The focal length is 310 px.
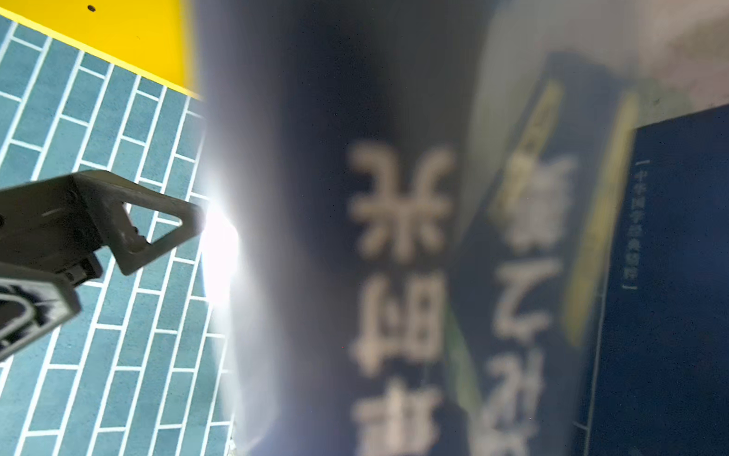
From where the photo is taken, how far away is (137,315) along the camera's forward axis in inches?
23.23

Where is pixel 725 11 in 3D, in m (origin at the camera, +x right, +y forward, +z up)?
(0.137, 0.112, 0.077)

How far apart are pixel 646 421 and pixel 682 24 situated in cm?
14.8

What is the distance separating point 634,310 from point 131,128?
778 mm

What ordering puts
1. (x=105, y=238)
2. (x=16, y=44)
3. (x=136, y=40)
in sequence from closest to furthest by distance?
(x=105, y=238) < (x=136, y=40) < (x=16, y=44)

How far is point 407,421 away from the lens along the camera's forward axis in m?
0.13

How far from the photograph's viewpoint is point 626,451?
0.328 feet

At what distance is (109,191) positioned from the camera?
7.66 inches

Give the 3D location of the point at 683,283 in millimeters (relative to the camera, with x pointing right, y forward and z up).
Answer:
(109, 97, -17)

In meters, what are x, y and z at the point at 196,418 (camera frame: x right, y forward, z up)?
(-0.312, 0.602, -0.336)

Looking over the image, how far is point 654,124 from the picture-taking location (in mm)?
120

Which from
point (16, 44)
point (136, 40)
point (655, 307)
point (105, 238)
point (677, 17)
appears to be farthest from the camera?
point (16, 44)

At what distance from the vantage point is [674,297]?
3.86 inches

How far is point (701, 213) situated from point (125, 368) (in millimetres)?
741

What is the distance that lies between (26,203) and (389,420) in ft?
0.69

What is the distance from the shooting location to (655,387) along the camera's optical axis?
97 mm

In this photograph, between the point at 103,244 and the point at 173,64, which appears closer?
the point at 103,244

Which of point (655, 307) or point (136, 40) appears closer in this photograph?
point (655, 307)

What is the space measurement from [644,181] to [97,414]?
2.479 feet

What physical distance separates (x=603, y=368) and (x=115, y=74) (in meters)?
0.82

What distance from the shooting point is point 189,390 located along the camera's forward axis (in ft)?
1.98

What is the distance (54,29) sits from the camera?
0.33m
